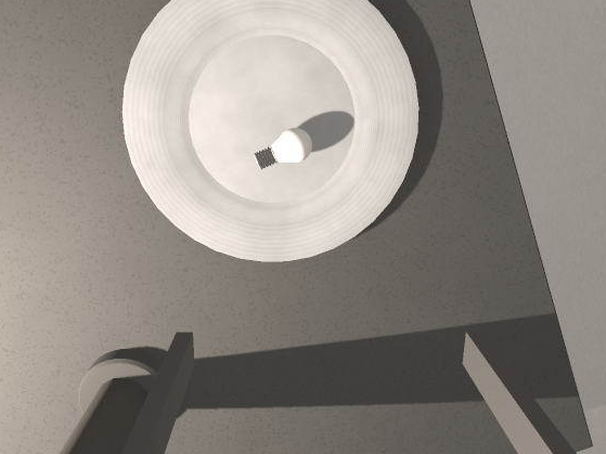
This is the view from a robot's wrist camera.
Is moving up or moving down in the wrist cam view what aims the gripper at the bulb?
up
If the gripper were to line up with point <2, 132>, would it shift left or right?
left
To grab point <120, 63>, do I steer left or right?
left
